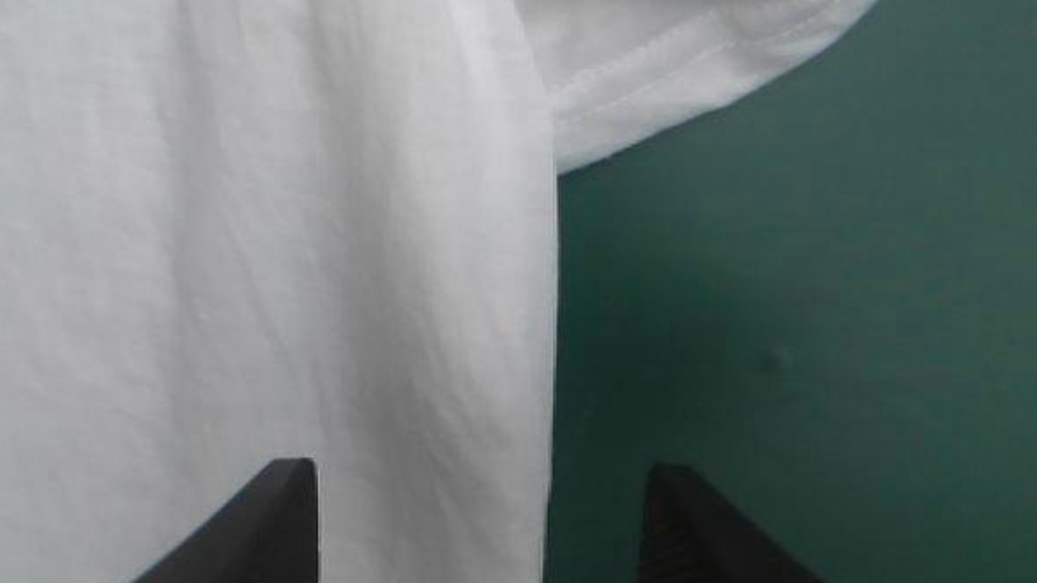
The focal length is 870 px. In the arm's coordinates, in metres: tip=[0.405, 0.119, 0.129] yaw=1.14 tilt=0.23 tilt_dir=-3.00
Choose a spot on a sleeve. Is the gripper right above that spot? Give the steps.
Sleeve: at (658, 16)
Where the gripper would land: (502, 437)
Offset right in the picture ≈ 0.025 m
Offset up in the picture ≈ 0.075 m
Picture right, in the arm's axes = (cos(yaw), sin(yaw)) = (cos(1.14), sin(1.14)) = (0.418, 0.909)
Picture up, in the arm's axes = (-sin(yaw), cos(yaw)) = (-0.909, 0.418)
Move = offset right * picture right + offset up * picture up = 0.025 * (0.418, 0.909) + 0.075 * (-0.909, 0.418) = (-0.058, 0.054) m
Goal = tip + move = (0.405, 0.119) + (-0.058, 0.054) = (0.347, 0.173) m
Distance to move = sqrt((-0.058)^2 + 0.054^2) = 0.079 m
Lined up (within 0.02 m)? 0.079 >= 0.02, so no
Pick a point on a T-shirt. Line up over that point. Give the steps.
T-shirt: at (234, 158)
Where the gripper would land: (502, 437)
Offset right in the picture ≈ -0.052 m
Offset up in the picture ≈ 0.049 m
Picture right, in the arm's axes = (cos(yaw), sin(yaw)) = (cos(1.14), sin(1.14)) = (0.418, 0.909)
Picture up, in the arm's axes = (-sin(yaw), cos(yaw)) = (-0.909, 0.418)
Move = offset right * picture right + offset up * picture up = -0.052 * (0.418, 0.909) + 0.049 * (-0.909, 0.418) = (-0.066, -0.027) m
Goal = tip + move = (0.405, 0.119) + (-0.066, -0.027) = (0.339, 0.092) m
Distance to move = sqrt((-0.066)^2 + (-0.027)^2) = 0.071 m
Already lined up (within 0.02 m)? 0.071 >= 0.02, so no
